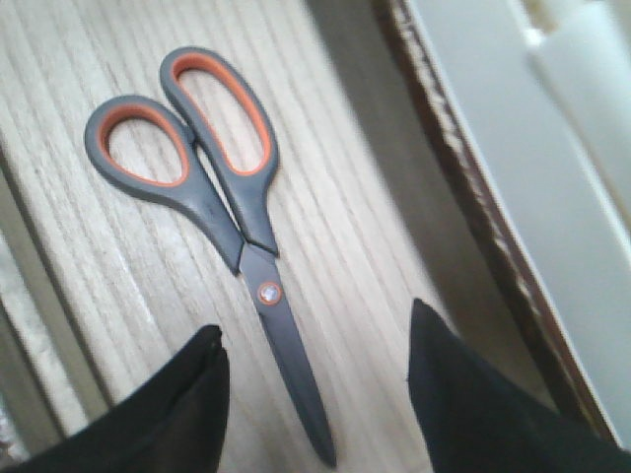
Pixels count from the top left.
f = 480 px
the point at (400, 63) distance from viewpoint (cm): 17.4
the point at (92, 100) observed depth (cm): 19.9
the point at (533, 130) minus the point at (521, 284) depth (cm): -2.2
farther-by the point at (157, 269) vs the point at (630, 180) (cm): 6.6
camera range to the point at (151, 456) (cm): 6.7
